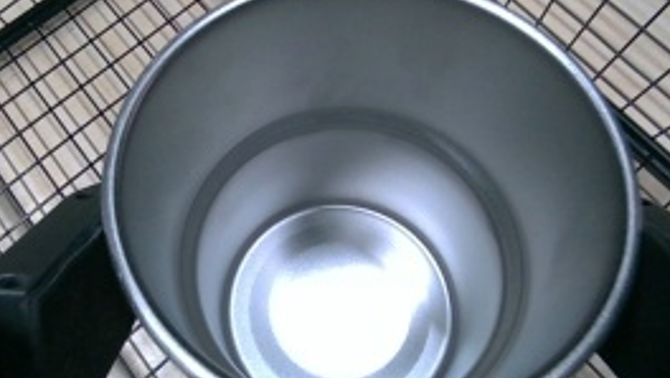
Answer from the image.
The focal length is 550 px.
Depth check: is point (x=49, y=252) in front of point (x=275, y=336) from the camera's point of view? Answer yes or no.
yes

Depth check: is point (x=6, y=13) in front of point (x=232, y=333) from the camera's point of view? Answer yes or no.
no

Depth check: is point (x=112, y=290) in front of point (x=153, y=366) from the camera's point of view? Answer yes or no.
yes

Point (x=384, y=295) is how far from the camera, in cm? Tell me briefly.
I'd say 12.3 centimetres.

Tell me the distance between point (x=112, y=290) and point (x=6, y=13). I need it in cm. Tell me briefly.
Around 17.5 centimetres, point to point.

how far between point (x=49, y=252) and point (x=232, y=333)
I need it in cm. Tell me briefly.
Somewhere around 5.7 centimetres.

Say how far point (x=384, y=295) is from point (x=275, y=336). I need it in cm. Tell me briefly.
2.5 centimetres

